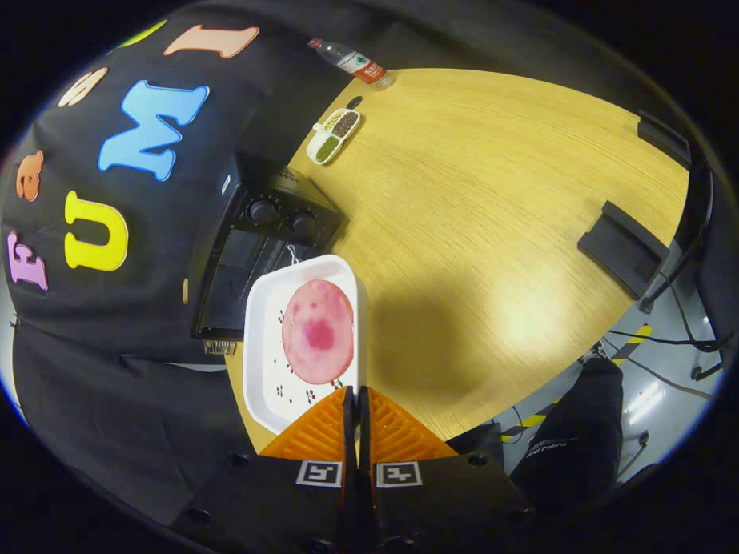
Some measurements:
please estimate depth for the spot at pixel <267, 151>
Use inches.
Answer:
25.0 in, roughly.
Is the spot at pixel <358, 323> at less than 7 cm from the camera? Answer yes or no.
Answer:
no
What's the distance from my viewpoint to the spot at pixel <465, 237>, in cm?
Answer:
It's about 25.5 cm away.
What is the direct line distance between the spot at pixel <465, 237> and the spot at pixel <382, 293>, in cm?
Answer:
About 13.5 cm, straight-line.
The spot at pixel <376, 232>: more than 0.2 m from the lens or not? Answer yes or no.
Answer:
yes
